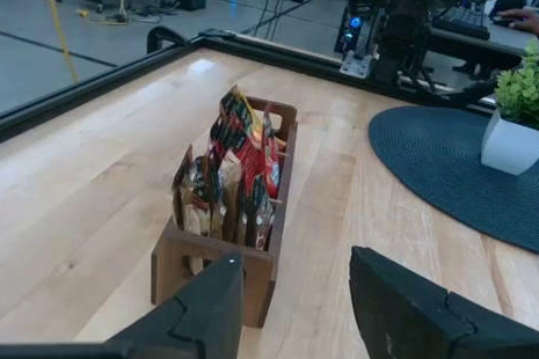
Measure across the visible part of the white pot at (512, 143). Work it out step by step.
True size: about 6.5 cm
Opposite edges: (503, 170), (524, 125)
Apparent size = sqrt((524 - 503)^2 + (170 - 125)^2) = 50 px
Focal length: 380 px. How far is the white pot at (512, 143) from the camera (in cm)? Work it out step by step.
Distance from the camera = focal length * true size / apparent size = 380 * 6.5 / 50 = 49.4 cm
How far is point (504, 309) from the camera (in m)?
0.302
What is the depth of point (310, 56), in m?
0.770
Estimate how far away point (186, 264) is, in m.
0.235
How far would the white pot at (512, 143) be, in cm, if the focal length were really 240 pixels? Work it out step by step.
Distance from the camera = focal length * true size / apparent size = 240 * 6.5 / 50 = 31.2 cm
